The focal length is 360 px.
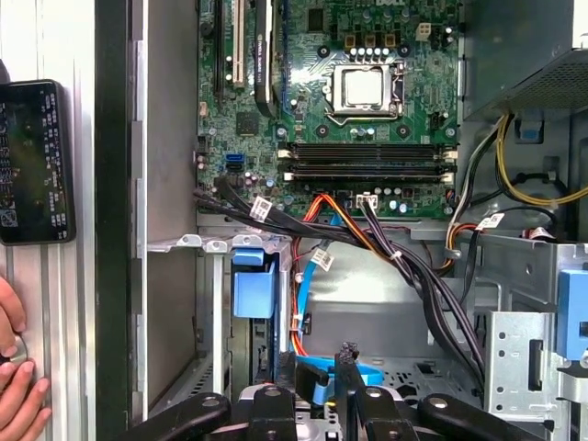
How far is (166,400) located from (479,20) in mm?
397

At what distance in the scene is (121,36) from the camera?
0.630 ft

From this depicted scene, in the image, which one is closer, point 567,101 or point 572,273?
point 572,273

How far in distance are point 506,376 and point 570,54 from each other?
0.596 ft

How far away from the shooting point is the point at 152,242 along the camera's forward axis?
0.793 feet

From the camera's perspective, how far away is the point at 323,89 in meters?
0.341

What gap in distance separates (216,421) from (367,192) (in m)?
0.257

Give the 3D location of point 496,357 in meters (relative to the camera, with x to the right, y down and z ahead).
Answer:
(0.111, 0.073, 0.196)

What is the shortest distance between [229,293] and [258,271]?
2.4 centimetres

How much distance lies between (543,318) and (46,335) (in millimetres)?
451

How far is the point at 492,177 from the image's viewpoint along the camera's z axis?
0.342 m

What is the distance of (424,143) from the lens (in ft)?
1.105

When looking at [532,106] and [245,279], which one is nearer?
[245,279]

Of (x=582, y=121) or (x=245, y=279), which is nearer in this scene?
(x=245, y=279)

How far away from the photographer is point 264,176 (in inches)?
13.63

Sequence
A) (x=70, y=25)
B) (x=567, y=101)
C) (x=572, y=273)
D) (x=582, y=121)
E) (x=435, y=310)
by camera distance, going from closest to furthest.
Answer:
(x=572, y=273) → (x=435, y=310) → (x=567, y=101) → (x=582, y=121) → (x=70, y=25)

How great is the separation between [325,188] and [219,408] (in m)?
0.260

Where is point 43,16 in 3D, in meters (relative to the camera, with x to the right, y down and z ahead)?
(-0.260, -0.217, 0.373)

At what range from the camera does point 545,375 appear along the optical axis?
7.71 inches

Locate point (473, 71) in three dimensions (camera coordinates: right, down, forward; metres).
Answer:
(0.162, -0.138, 0.324)

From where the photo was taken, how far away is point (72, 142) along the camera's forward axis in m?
0.375

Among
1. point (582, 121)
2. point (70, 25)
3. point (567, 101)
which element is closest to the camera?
point (567, 101)

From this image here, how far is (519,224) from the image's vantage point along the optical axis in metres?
0.341
